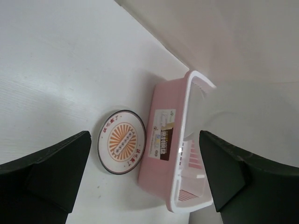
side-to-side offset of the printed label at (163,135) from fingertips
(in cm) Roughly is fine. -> 4 centimetres to the right.
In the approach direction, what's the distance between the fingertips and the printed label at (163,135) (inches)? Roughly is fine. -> 8 inches.
